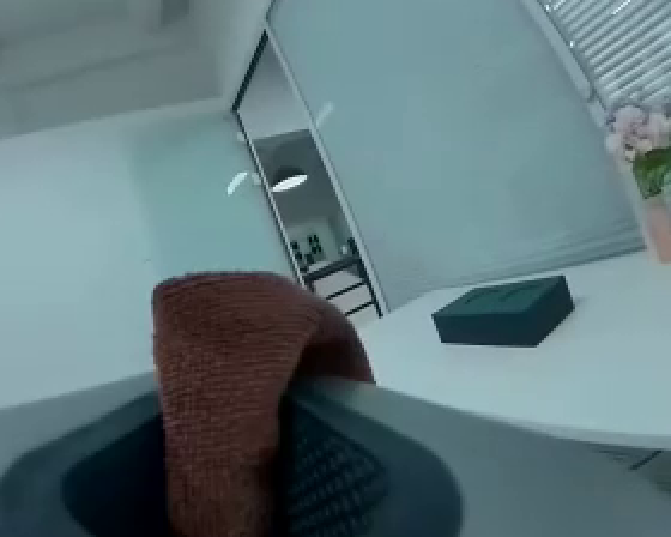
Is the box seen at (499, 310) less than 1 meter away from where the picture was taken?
Yes

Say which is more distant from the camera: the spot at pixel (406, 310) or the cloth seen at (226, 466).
When the spot at pixel (406, 310) and the cloth seen at (226, 466) are compared by camera distance, the farther is the spot at pixel (406, 310).

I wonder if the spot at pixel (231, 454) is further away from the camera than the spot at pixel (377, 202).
No

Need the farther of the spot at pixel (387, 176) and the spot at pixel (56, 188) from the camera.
Of the spot at pixel (387, 176) and the spot at pixel (56, 188), the camera is farther from the spot at pixel (56, 188).

